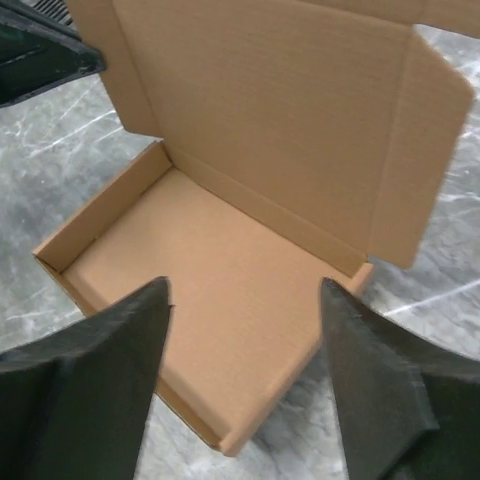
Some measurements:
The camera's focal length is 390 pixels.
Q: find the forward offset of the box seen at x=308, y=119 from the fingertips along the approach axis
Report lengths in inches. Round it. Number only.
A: 3
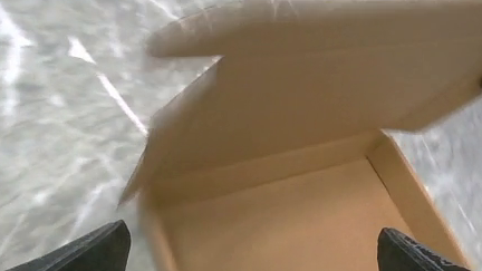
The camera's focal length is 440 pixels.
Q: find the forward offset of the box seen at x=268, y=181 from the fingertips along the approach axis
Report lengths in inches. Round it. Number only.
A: 5
